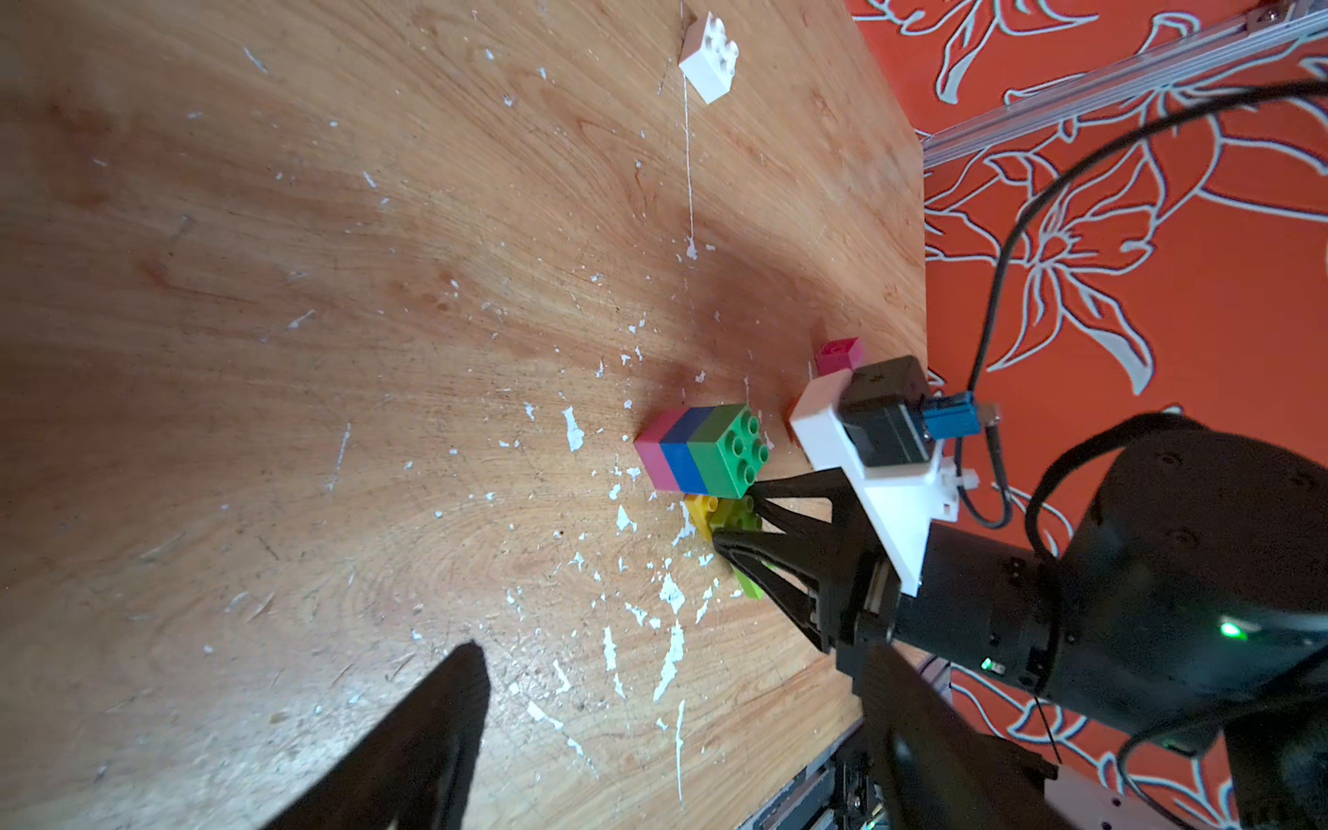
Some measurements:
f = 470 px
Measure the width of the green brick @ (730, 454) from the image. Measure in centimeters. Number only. 3.5
